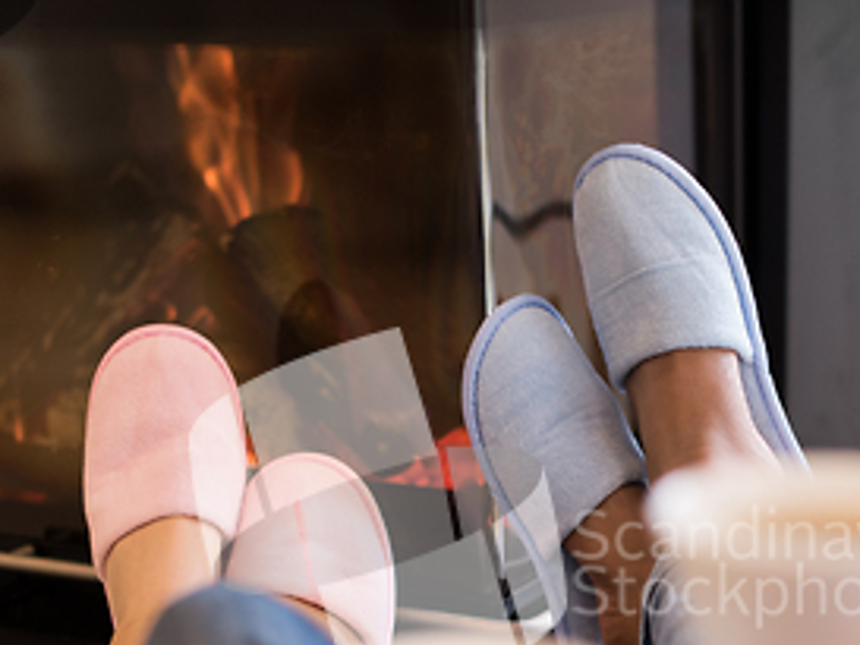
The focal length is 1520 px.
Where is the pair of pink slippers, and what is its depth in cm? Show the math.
Location: (206, 479)
Endpoints: (92, 379), (395, 611)
Apparent size = √((395 - 92)² + (611 - 379)²) = 382 px
Real size ≈ 22.3 cm
Depth = focal length · real size / apparent size = 1520 · 22.3 / 382 = 88.7 cm
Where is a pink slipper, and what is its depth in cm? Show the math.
Location: (162, 438)
Endpoints: (99, 577), (181, 328)
Apparent size = √((181 - 99)² + (577 - 328)²) = 262 px
Real size ≈ 15.4 cm
Depth = focal length · real size / apparent size = 1520 · 15.4 / 262 = 89.3 cm
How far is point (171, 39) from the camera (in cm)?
91.7
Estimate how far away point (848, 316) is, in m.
1.06
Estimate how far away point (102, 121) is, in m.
0.95
